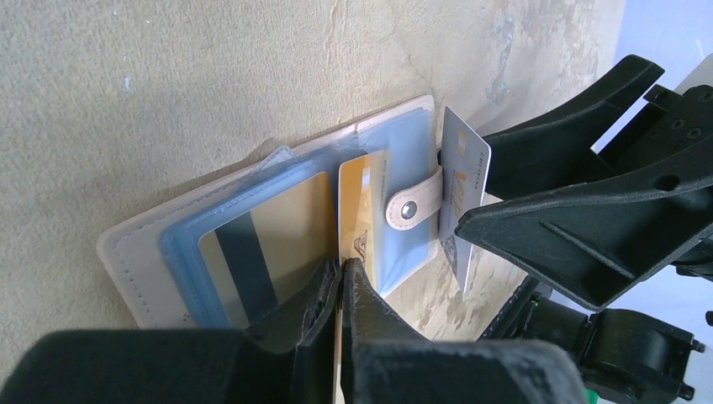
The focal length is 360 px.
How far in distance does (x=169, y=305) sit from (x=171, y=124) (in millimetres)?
58

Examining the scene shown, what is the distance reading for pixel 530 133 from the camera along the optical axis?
19.7 centimetres

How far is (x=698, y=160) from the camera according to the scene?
0.14 metres

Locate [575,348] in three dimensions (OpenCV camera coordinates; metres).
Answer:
(0.224, 0.150, 0.375)

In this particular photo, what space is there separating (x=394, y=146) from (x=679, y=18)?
49.1 cm

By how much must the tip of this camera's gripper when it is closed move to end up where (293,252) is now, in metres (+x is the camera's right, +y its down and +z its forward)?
(-0.021, -0.006, 0.000)

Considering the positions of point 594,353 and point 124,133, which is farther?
point 594,353

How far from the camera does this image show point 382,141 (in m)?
0.17

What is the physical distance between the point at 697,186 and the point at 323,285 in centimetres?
14.3

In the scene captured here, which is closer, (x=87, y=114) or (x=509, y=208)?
(x=87, y=114)

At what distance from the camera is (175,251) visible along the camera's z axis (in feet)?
0.37

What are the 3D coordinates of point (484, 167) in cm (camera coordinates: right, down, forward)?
(5.2, -1.6, 15.2)

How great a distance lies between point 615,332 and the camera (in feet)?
1.18

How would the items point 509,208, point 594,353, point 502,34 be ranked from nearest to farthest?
point 509,208 → point 502,34 → point 594,353

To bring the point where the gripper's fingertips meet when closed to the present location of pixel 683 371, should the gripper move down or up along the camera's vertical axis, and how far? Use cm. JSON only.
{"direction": "down", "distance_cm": 12.4}

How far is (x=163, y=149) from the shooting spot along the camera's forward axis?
103 mm

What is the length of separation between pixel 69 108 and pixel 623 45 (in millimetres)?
610

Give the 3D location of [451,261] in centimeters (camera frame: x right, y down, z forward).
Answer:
(5.2, 3.2, 20.9)

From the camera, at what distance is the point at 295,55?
126 mm

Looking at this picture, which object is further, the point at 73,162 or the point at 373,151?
the point at 373,151

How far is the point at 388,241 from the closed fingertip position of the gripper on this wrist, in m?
0.05

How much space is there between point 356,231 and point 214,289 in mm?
62

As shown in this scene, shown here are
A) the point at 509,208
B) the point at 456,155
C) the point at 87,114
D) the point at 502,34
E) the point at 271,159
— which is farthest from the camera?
the point at 502,34

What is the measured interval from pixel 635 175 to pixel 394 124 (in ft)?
0.34

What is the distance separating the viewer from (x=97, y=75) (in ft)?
0.29

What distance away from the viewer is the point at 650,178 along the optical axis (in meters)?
0.14

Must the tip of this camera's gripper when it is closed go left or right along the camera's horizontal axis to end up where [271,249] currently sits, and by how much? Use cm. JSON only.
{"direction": "left", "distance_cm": 2.7}
